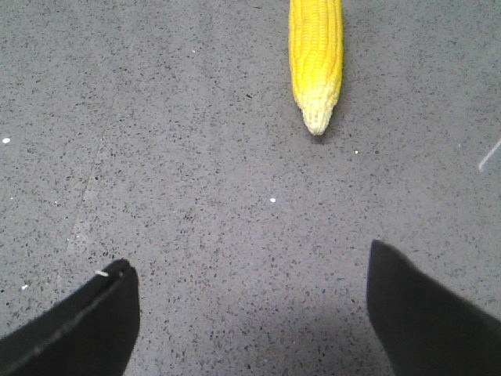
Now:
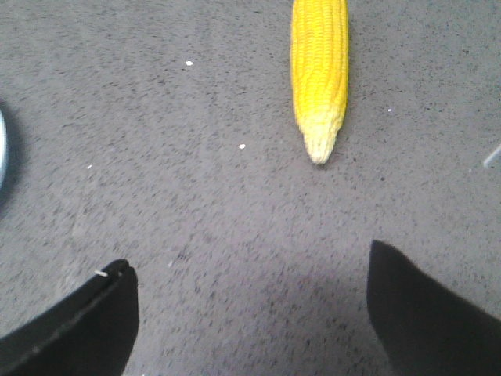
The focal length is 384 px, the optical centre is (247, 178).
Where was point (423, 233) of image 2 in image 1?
[415, 199]
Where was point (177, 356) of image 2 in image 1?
[182, 308]
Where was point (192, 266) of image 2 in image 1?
[197, 228]
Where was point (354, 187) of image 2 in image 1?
[350, 159]
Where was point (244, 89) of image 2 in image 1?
[245, 74]
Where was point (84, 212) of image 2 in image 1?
[94, 180]
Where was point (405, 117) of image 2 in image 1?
[397, 99]
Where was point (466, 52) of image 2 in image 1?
[454, 43]
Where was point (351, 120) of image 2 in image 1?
[346, 101]
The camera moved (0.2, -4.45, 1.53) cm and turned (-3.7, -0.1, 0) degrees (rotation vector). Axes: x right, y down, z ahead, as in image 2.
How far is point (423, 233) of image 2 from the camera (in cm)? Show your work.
Match in image 1: (415, 199)
Lens distortion: small
Corrected for the turn = (415, 199) rotated by (3.7, 0.1, 0) degrees = (416, 174)
Parallax in y = 174 - 233 = -59 px
Pixels from centre = 174 - 178 = -4 px
Depth = (focal length * move down - pixels from centre * move ahead) / parallax = (384 * (-4.45) - (-4) * 1.53) / (-59) = (-1708.8 - (-6.12)) / (-59) = -1702.68 / (-59) = 28.9 cm
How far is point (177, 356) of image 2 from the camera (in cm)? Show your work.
Match in image 1: (182, 308)
Lens distortion: small
Corrected for the turn = (182, 308) rotated by (3.7, 0.1, 0) degrees = (184, 281)
Parallax in y = 281 - 356 = -75 px
Pixels from centre = 281 - 178 = 103 px
Depth = (focal length * move down - pixels from centre * move ahead) / parallax = (384 * (-4.45) - 103 * 1.53) / (-75) = (-1708.8 - 157.59) / (-75) = -1866.39 / (-75) = 24.9 cm
